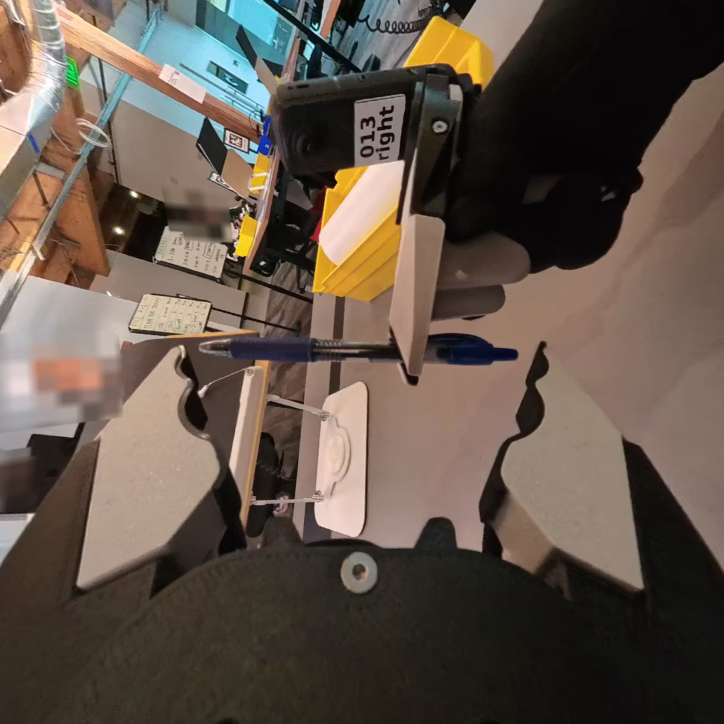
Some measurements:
Is the spot at pixel 477,527 more distant from the camera than 40 centimetres? Answer yes or no. Answer: no
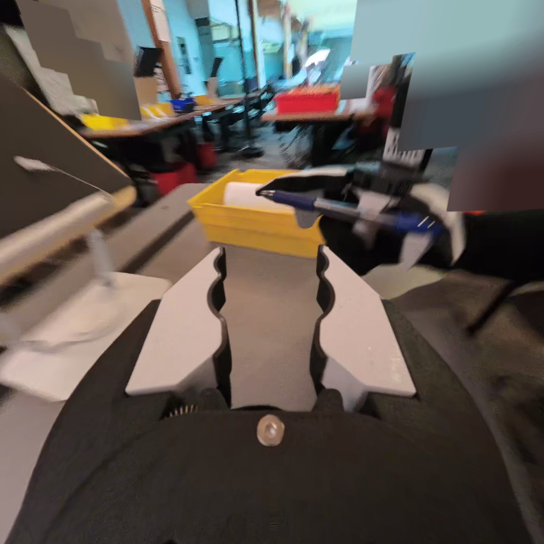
Is the spot at pixel 162,93 more distant from the camera than 200 centimetres? Answer yes or no. Answer: yes
